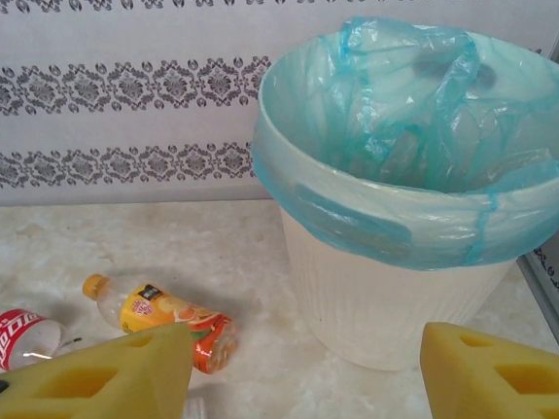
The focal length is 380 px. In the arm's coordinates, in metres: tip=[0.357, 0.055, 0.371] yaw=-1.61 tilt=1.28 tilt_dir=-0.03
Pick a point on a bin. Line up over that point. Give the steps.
Bin: at (382, 299)
Where the gripper would land: below the image
Gap right in the image ≈ 0.057 m
Gap up in the image ≈ 0.127 m
Image right, in the arm's axes = (cos(yaw), sin(yaw)) = (cos(-1.61), sin(-1.61)) = (-0.039, -0.999)
Image up, in the arm's axes = (-sin(yaw), cos(yaw)) = (0.999, -0.039)
Move = gap right · image right + gap up · image up = 0.057 · (-0.039, -0.999) + 0.127 · (0.999, -0.039) = (0.125, -0.062) m
Goal = tip + move = (0.357, 0.055) + (0.125, -0.062) = (0.482, -0.007) m
Length of the move = √(0.125² + (-0.062)²) = 0.140 m
Lined up before moving (within 0.02 m)? 0.140 ≥ 0.02, so no
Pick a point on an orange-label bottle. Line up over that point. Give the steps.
Orange-label bottle: at (174, 308)
Where the gripper would land: below the image
Gap right in the image ≈ -0.158 m
Gap up in the image ≈ 0.191 m
Image right, in the arm's axes = (cos(yaw), sin(yaw)) = (cos(-1.61), sin(-1.61)) = (-0.039, -0.999)
Image up, in the arm's axes = (-sin(yaw), cos(yaw)) = (0.999, -0.039)
Move = gap right · image right + gap up · image up = -0.158 · (-0.039, -0.999) + 0.191 · (0.999, -0.039) = (0.197, 0.150) m
Goal = tip + move = (0.357, 0.055) + (0.197, 0.150) = (0.554, 0.205) m
Length of the move = √(0.197² + 0.150²) = 0.248 m
Lined up before moving (within 0.02 m)? 0.248 ≥ 0.02, so no
